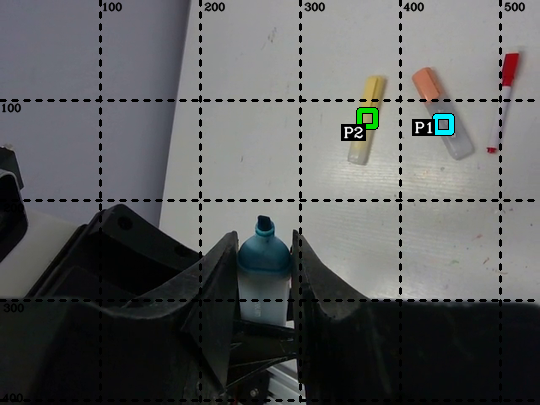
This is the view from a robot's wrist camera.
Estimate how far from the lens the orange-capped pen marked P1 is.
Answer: The depth is 38.2 cm.
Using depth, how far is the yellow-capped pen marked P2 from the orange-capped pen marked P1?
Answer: approx 9.7 cm
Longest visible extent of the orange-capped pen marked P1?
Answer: My estimate is 11.8 cm.
